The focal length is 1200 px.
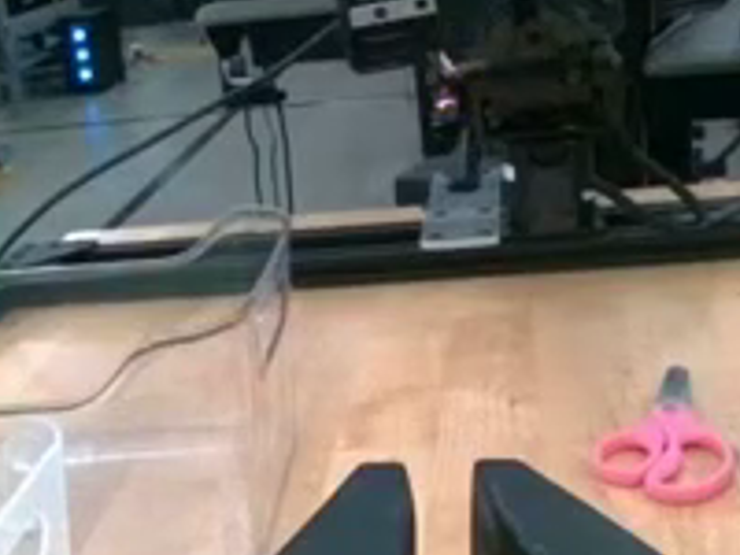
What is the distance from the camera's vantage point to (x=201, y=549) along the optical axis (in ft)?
1.53

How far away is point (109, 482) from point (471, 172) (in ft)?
1.57

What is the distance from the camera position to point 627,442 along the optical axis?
1.722ft

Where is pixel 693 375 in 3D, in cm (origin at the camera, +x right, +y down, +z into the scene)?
(15.6, 4.8, 58.8)

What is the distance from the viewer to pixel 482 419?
1.860ft

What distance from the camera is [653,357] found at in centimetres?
61.7

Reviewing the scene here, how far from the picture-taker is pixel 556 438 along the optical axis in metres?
0.54

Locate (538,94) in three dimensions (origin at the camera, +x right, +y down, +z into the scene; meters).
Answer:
(0.100, -0.109, 0.723)

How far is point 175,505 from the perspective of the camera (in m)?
0.47

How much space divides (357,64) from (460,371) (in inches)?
6.50

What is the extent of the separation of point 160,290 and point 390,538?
700 millimetres

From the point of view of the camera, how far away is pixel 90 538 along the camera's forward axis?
1.548 ft

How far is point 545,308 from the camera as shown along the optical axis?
69.8 centimetres

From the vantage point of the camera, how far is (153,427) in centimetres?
45.5

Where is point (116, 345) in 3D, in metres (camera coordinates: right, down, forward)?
(-0.151, 0.041, 0.709)

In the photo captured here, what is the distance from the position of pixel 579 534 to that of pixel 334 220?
77.8 centimetres
